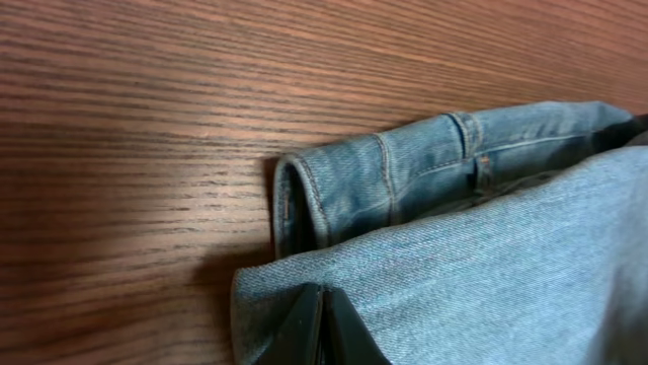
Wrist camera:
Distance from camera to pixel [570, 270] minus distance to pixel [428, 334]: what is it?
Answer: 3.4 centimetres
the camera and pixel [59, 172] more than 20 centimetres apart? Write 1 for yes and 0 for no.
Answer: 0
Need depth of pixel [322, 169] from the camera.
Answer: 11.8 centimetres
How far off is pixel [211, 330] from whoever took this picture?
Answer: 11.4 centimetres
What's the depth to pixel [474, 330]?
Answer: 13.8 centimetres
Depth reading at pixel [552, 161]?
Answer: 18.9 centimetres
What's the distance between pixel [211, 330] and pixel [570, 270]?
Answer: 16.8 centimetres
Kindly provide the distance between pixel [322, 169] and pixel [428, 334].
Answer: 7.6 centimetres
